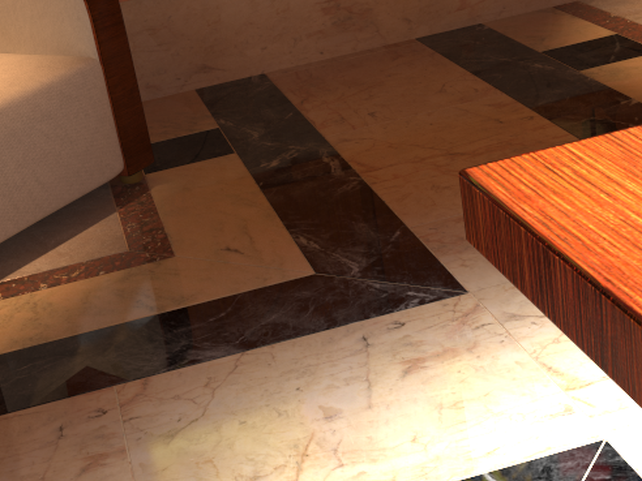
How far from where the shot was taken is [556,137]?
9.00 ft

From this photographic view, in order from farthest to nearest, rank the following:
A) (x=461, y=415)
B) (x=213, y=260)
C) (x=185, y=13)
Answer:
(x=185, y=13) → (x=213, y=260) → (x=461, y=415)

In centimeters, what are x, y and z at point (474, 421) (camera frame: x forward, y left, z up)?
(175, -23, -27)

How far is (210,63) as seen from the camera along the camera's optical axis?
11.7ft

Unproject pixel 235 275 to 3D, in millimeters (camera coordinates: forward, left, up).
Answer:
(2325, 172, -71)

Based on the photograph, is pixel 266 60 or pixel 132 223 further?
pixel 266 60

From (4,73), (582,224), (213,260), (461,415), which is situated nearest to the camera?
(582,224)

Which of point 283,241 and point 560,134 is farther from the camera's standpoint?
point 560,134

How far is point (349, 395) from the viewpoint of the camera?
6.11 ft

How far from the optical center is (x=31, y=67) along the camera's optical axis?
2.63m

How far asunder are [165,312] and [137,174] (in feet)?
2.42

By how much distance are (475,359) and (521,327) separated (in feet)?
0.39

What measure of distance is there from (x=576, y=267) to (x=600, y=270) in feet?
0.07

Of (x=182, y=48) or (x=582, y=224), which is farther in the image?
(x=182, y=48)

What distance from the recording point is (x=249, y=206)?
2.64m

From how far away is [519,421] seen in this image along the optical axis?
173 cm

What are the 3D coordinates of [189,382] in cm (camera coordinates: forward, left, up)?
(197, 22, -24)

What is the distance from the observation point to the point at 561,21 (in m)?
3.63

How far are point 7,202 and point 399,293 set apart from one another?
3.04 ft

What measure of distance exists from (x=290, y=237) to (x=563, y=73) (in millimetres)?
1107

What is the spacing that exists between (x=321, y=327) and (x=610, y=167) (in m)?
0.97

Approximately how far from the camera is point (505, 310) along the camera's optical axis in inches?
80.1

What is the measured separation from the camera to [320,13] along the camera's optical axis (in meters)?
3.61
